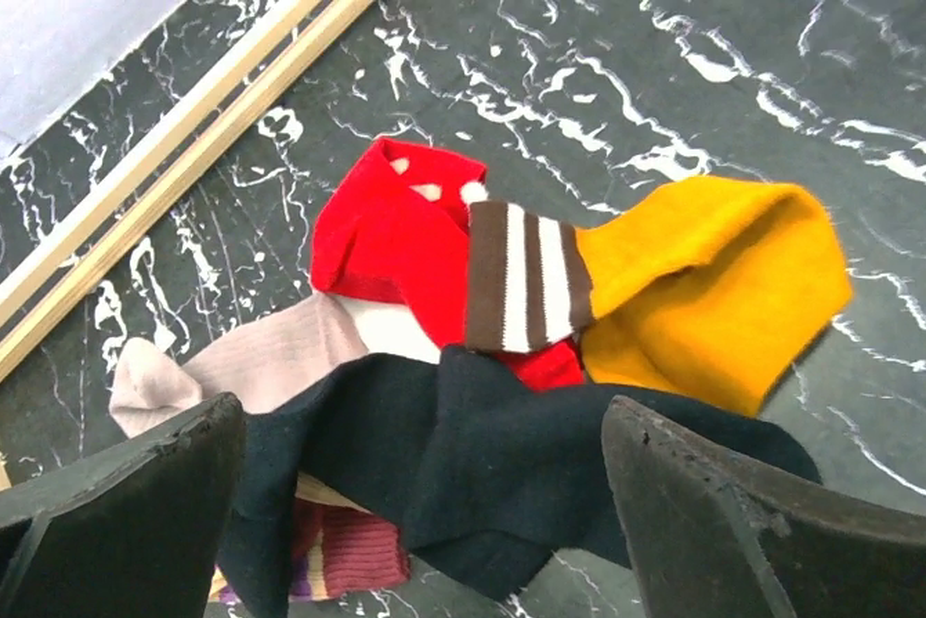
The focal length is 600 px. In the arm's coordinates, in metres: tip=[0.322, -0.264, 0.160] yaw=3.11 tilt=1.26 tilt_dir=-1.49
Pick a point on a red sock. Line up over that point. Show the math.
Red sock: at (390, 252)
Spot straight below the gripper: (503, 461)
Offset right in the image ≈ -0.049 m
Offset up in the image ≈ 0.098 m
Image right, in the arm's axes = (cos(yaw), sin(yaw)) = (cos(3.11), sin(3.11)) = (-1.000, 0.032)
Image up, in the arm's axes = (-sin(yaw), cos(yaw)) = (-0.032, -1.000)
Move = offset right × image right + offset up × image up = -0.049 × (-1.000, 0.032) + 0.098 × (-0.032, -1.000) = (0.046, -0.100) m
Goal = tip + move = (0.322, -0.264) + (0.046, -0.100) = (0.368, -0.364) m
Length of the move = √(0.046² + (-0.100)²) = 0.110 m
Lined up before the move (within 0.02 m)? 0.110 ≥ 0.02, so no
